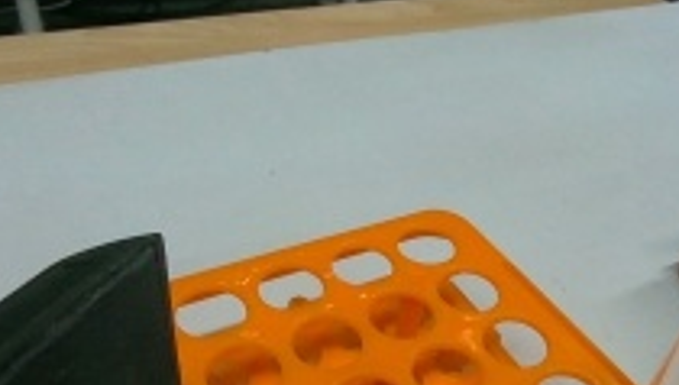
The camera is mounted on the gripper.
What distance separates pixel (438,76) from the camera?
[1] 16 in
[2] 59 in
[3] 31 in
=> [1] 16 in
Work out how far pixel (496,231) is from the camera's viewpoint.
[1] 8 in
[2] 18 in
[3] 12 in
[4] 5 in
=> [3] 12 in
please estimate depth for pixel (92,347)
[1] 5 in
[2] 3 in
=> [2] 3 in
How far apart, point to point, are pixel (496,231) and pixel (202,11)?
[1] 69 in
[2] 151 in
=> [1] 69 in
